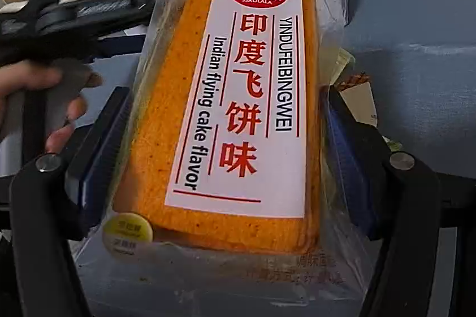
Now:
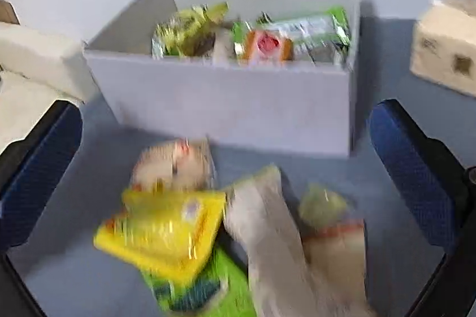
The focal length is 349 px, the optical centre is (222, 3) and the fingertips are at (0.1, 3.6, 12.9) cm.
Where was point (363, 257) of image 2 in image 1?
[372, 105]
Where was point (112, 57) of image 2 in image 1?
out of view
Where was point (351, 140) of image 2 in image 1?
[347, 13]
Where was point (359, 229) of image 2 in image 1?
[365, 82]
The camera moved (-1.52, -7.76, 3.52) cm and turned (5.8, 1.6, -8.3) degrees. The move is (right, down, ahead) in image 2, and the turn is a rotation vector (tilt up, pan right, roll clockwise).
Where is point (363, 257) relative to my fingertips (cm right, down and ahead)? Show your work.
Same point in image 1: (372, 105)
Lens distortion: too large to triangulate
Depth by eye ≈ 19.6 cm
Right of the camera ≈ 10.8 cm
Down from the camera ≈ 19.4 cm
Offset = (right, down, depth) − fingertips = (10.8, 19.4, 19.6) − (0.1, 3.6, 12.9) = (10.7, 15.8, 6.7) cm
Between the fingers? no
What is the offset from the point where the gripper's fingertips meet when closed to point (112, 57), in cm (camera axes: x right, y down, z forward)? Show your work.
Same point in image 1: out of view, so can't triangulate
Depth by eye ≈ 34.3 cm
Right of the camera ≈ -11.2 cm
Down from the camera ≈ 5.6 cm
Offset = (right, down, depth) − fingertips = (-11.2, 5.6, 34.3) − (0.1, 3.6, 12.9) = (-11.3, 2.0, 21.4) cm
Between the fingers? no
